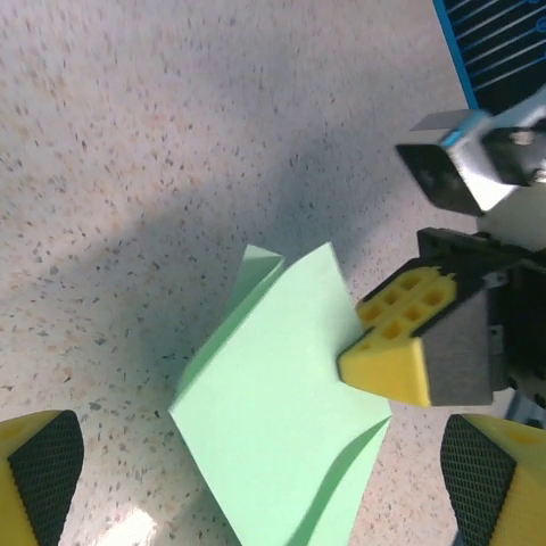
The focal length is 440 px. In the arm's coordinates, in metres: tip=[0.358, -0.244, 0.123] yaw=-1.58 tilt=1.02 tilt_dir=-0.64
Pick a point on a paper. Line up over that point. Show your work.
Paper: at (283, 440)
Spot straight below the gripper: (64, 419)
Error right in the picture ≈ 0.069 m
Error up in the picture ≈ -0.008 m
Picture right, in the arm's axes = (cos(yaw), sin(yaw)) = (cos(-1.58), sin(-1.58)) = (-0.009, -1.000)
Picture up, in the arm's axes = (-sin(yaw), cos(yaw)) = (1.000, -0.009)
Move = error right × picture right + error up × picture up = 0.069 × (-0.009, -1.000) + (-0.008) × (1.000, -0.009) = (-0.009, -0.069) m
Goal = tip + move = (0.358, -0.244) + (-0.009, -0.069) = (0.349, -0.313) m
Distance to move = √((-0.009)² + (-0.069)²) = 0.070 m
Lined up already (within 0.02 m)? 0.070 ≥ 0.02, so no
